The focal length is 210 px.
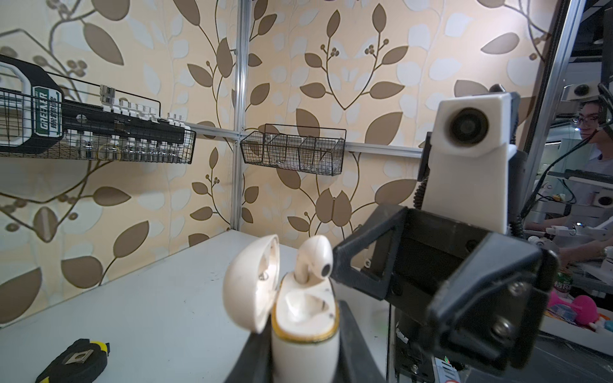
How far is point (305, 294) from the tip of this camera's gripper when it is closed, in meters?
0.02

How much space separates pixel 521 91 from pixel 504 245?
0.77 meters

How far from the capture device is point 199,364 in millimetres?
390

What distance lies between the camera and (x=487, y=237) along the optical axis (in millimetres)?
111

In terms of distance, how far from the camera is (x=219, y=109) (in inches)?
34.30

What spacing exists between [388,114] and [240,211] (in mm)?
757

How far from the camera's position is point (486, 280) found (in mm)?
87

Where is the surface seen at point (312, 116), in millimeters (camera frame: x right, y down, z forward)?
(27, -278, 846)

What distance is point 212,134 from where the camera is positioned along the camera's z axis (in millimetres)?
851

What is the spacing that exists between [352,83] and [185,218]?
775 millimetres

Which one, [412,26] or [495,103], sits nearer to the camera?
[495,103]

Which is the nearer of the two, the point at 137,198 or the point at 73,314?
the point at 73,314

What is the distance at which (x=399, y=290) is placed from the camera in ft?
0.52

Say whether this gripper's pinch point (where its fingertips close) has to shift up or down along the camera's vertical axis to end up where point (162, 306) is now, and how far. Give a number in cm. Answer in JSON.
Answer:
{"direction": "down", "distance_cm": 20.6}

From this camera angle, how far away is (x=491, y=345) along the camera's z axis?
10.5 centimetres

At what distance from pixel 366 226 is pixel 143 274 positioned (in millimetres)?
734

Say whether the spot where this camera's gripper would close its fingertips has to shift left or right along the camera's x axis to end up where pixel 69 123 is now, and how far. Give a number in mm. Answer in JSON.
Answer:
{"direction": "left", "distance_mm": 414}

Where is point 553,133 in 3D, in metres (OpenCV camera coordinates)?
(0.654, -0.145, 0.563)

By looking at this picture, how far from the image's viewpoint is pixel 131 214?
63.0 centimetres

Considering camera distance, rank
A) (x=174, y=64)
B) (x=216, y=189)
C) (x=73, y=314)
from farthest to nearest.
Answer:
(x=216, y=189), (x=174, y=64), (x=73, y=314)

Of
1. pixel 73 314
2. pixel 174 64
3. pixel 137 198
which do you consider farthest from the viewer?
pixel 174 64

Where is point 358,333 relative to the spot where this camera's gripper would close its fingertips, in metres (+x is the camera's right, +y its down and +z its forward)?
(0.018, -0.006, -0.022)

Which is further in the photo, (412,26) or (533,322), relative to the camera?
(412,26)

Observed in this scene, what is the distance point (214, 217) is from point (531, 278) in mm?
973

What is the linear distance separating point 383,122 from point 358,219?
341 millimetres

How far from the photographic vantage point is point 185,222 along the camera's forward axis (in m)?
0.80

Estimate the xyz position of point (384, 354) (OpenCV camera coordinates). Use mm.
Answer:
(165, 320, 449)
